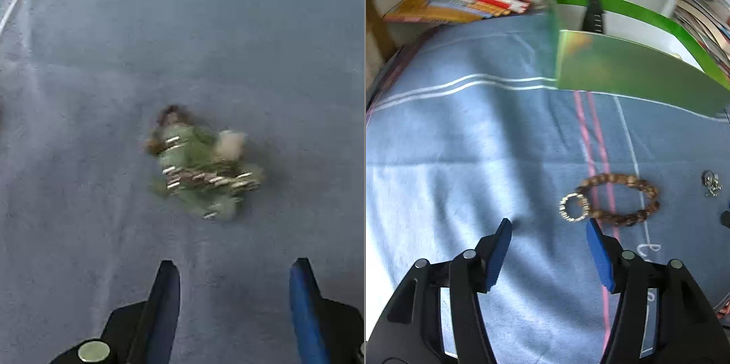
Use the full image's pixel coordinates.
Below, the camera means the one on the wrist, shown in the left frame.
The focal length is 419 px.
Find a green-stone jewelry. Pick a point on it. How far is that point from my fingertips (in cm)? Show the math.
Where the fingertips would meet: at (241, 281), depth: about 12.9 cm
Green-stone jewelry: at (204, 165), depth: about 14.1 cm
Forward = object depth - fingertip depth = 14.1 - 12.9 = 1.2 cm
Right of the fingertips: about -1.2 cm
Down from the fingertips: about -3.7 cm
Total distance = sqrt(forward^2 + right^2 + down^2) = sqrt(1.2^2 + (-1.2)^2 + (-3.7)^2) = 4.1 cm
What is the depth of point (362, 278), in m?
0.135
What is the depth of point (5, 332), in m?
0.138
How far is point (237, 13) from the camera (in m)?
0.168
